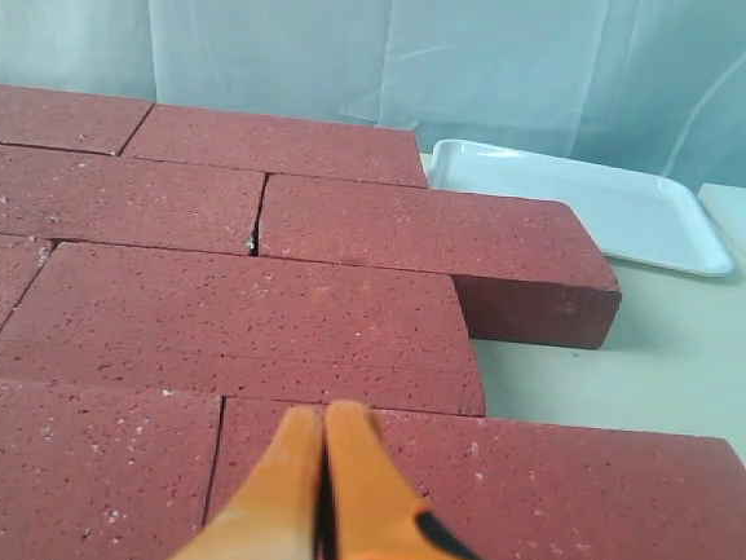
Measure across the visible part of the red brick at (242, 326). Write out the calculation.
Real span ≈ 23.6 cm
Opposite edges: (18, 309), (470, 344)
Span in the image = sqrt((470 - 18)^2 + (344 - 309)^2) = 453 px
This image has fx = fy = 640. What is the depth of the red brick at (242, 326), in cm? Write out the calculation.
Distance = focal length * real span / span in the image = 640 * 23.6 / 453 = 33.3 cm
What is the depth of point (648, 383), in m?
0.410
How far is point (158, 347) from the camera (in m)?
0.316
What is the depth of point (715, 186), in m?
0.660
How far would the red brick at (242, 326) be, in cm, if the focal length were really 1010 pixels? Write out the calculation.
Distance = focal length * real span / span in the image = 1010 * 23.6 / 453 = 52.6 cm
